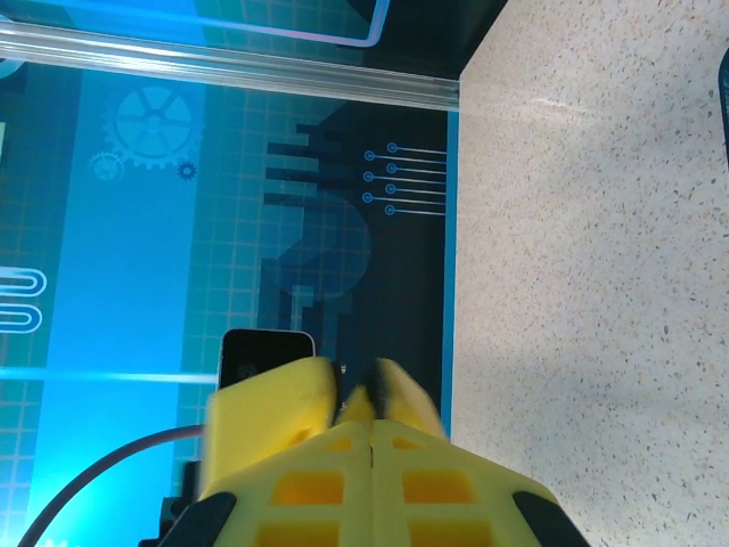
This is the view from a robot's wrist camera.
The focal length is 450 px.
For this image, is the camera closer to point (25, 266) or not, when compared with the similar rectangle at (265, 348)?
no
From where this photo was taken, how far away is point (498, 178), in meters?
0.541
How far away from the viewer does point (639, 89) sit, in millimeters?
313
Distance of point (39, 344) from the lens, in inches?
25.7
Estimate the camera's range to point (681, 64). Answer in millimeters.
279
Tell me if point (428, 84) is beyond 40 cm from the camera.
yes
